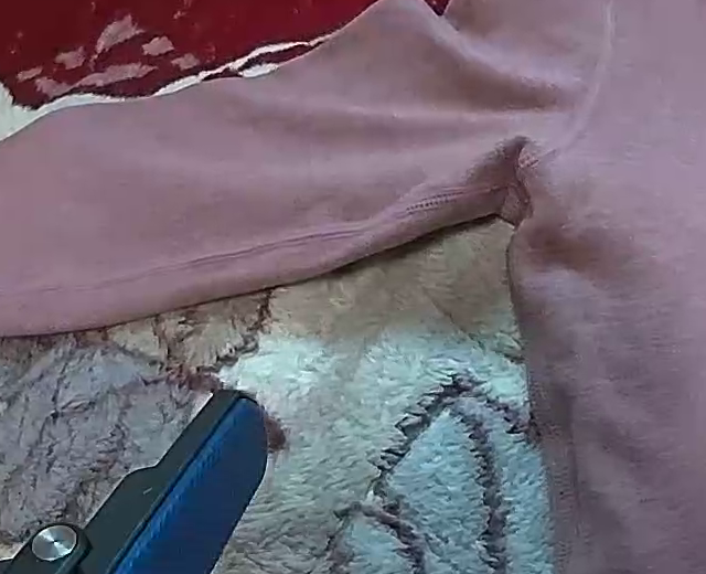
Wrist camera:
At what distance from the camera does the spot at pixel (340,506) appear?
Answer: Roughly 18.0 centimetres
Judging by depth only, is the spot at pixel (345,152) nearer to the viewer than the spot at pixel (66,98)? (yes/no)
Answer: Yes
Tell me the distance from the viewpoint to the spot at pixel (204,263).
Answer: Roughly 21.6 centimetres
please estimate depth for the spot at pixel (448,128)
Answer: Roughly 22.4 centimetres
Guess how far the spot at pixel (6,401) is from the lens.
Answer: Roughly 21.0 centimetres
